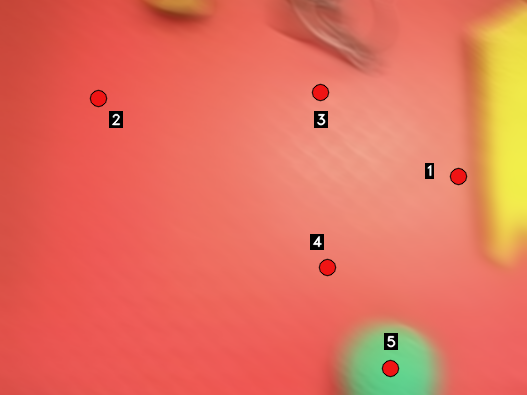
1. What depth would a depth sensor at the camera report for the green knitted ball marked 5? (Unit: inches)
~9.7 inches
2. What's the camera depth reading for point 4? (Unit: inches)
~11.5 inches
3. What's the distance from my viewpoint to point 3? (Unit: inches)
~12.1 inches
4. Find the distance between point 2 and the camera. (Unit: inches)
~12.4 inches
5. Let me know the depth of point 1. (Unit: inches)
~11.6 inches
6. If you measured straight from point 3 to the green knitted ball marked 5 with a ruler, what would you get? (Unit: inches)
~5.3 inches
